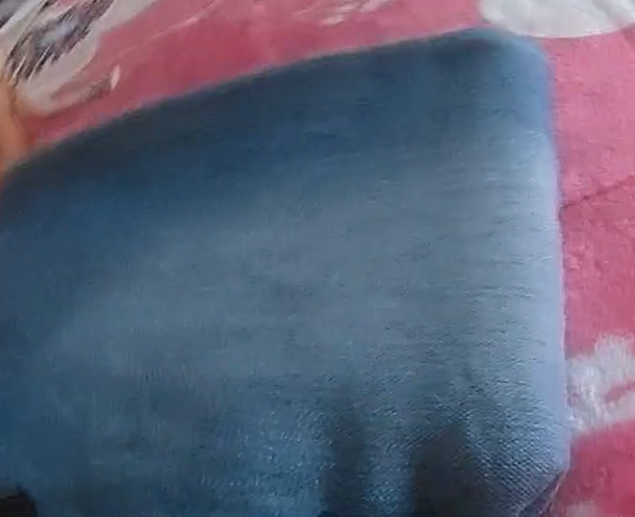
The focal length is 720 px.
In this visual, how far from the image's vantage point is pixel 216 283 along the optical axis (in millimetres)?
196

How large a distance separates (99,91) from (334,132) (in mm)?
342

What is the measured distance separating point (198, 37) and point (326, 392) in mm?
380

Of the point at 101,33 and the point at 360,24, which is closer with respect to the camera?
the point at 360,24

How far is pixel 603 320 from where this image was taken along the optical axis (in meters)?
0.192

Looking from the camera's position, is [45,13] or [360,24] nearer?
[360,24]

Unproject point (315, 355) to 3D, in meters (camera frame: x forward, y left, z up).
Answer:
(0.166, 0.001, -0.023)

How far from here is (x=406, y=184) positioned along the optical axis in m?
0.193

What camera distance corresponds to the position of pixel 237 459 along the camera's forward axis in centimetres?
15.7

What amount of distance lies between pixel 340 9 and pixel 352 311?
289 mm

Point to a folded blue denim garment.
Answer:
[268,277]

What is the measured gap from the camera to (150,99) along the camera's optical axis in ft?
1.448

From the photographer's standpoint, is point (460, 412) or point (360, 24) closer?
point (460, 412)

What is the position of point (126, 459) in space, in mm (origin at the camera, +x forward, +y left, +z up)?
(171, 49, -50)

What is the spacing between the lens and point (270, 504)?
0.149m

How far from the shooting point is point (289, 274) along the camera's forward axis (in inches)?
7.41

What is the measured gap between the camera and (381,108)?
0.689 feet

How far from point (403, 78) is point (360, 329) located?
0.087m
